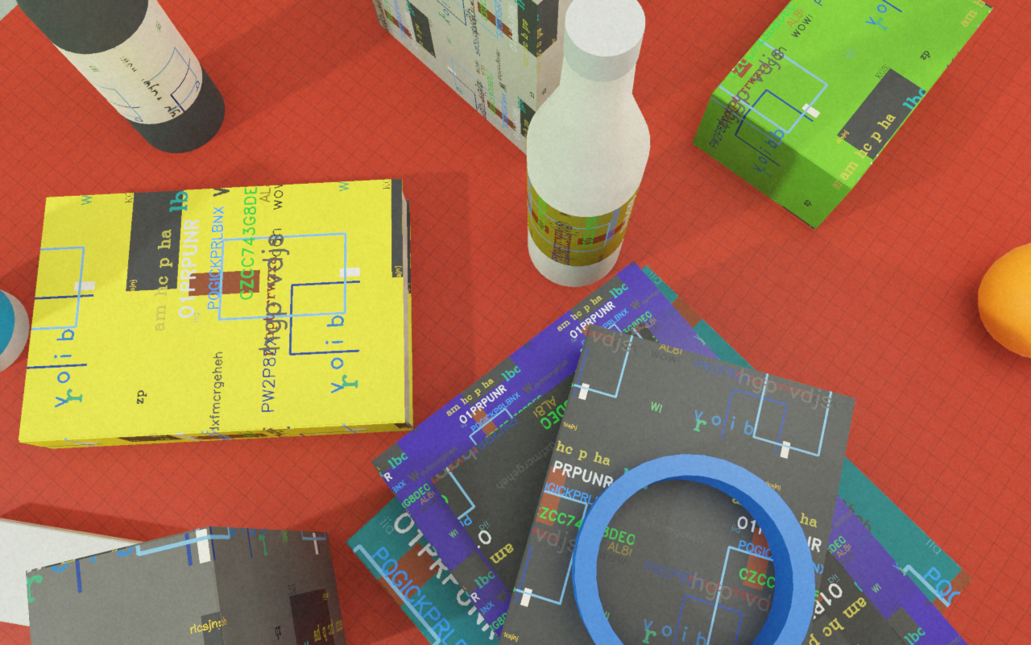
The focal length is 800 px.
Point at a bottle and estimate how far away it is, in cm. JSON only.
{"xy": [587, 146], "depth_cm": 35.6}
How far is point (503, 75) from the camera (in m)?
0.47
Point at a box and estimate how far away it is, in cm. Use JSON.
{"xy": [830, 93], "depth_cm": 47.7}
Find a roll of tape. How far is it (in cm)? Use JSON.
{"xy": [748, 494], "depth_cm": 31.9}
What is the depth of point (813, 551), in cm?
33.6
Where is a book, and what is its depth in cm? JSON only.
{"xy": [221, 315], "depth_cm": 48.0}
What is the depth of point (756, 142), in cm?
48.9
